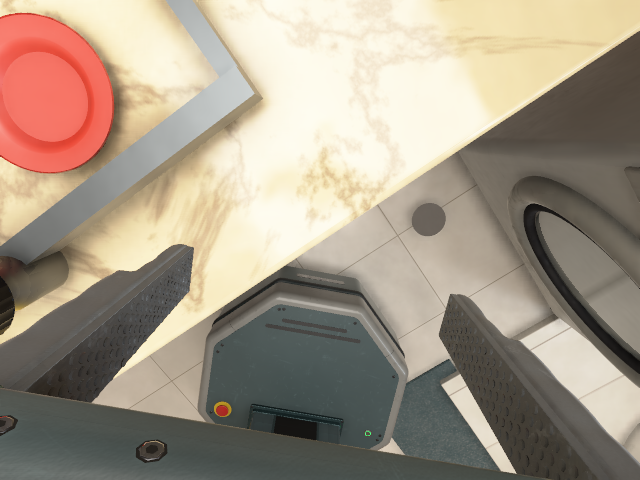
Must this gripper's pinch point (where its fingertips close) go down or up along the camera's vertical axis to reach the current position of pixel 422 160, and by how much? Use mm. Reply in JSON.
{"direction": "up", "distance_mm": 91}

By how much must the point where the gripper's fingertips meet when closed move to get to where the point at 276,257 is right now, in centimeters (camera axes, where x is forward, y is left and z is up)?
(14.9, 3.7, 1.1)

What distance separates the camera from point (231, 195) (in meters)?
0.342

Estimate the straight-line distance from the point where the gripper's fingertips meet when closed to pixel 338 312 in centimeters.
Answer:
84.9

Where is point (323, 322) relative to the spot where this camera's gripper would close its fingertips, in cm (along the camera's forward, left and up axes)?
(83.9, -0.9, -18.5)

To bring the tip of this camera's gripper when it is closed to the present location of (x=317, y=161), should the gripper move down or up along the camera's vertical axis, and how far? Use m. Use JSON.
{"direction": "up", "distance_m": 0.091}

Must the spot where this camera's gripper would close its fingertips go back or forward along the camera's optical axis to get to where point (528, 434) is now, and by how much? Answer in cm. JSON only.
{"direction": "back", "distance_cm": 8.4}

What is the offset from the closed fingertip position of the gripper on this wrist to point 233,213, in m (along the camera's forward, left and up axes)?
(0.139, 0.073, 0.049)

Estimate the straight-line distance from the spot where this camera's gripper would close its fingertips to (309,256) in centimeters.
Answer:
106.7

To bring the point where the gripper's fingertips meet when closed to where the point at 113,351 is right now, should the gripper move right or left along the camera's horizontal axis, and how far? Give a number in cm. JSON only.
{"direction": "left", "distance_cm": 6.4}

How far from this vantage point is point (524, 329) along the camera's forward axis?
1327 mm

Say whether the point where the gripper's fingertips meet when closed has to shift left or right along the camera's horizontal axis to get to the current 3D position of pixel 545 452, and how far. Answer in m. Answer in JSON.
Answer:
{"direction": "right", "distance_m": 0.063}

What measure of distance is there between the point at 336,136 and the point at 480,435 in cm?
140.0

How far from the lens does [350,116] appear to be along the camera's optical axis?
32.6 centimetres

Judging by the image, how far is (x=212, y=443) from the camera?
6.9cm

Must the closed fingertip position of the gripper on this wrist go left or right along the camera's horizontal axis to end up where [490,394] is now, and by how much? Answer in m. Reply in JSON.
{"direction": "right", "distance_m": 0.062}

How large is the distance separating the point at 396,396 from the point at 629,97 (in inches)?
32.94

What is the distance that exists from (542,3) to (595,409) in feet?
4.887

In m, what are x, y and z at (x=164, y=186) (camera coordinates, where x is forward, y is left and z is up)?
(0.341, 0.130, 0.045)

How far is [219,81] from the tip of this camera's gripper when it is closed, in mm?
167
